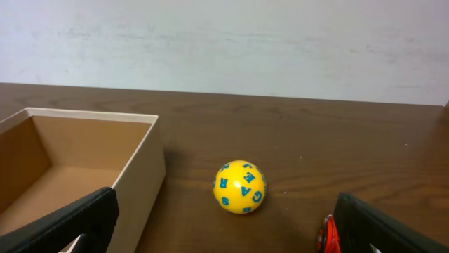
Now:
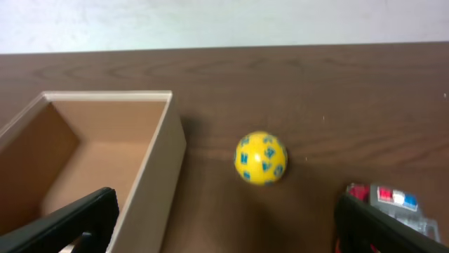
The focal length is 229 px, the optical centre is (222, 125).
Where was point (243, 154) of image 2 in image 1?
[222, 179]
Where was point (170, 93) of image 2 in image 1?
[156, 115]
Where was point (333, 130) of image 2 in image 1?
[309, 168]
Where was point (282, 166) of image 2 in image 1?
[261, 193]
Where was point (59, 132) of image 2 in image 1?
[33, 149]
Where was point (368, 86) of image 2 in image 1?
[340, 132]
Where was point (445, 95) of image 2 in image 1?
[406, 145]
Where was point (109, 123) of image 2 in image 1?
[88, 144]
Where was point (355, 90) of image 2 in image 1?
[328, 135]
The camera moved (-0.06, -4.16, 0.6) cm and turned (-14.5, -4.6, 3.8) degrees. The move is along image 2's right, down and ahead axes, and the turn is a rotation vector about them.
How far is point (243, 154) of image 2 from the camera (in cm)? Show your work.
Same point in image 1: (222, 179)
Lens distortion: small
Without the rotation = (222, 179) rotated by (14.5, 4.6, -3.8) degrees = (242, 119)
Shift in y = 119 - 154 = -35 px
Pixels from centre = 119 - 125 = -6 px
Depth = (focal length × move down - pixels from centre × move ahead) / shift = (229 × (-4.16) - (-6) × 0.6) / (-35) = (-952.64 - (-3.6)) / (-35) = -949.04 / (-35) = 27.1 cm
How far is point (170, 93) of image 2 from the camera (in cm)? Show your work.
Same point in image 1: (156, 115)
Lens distortion: small
Without the rotation = (156, 115) rotated by (14.5, 4.6, -3.8) degrees = (171, 60)
Shift in y = 60 - 93 = -33 px
Pixels from centre = 60 - 125 = -65 px
Depth = (focal length × move down - pixels from centre × move ahead) / shift = (229 × (-4.16) - (-65) × 0.6) / (-33) = (-952.64 - (-39)) / (-33) = -913.64 / (-33) = 27.7 cm
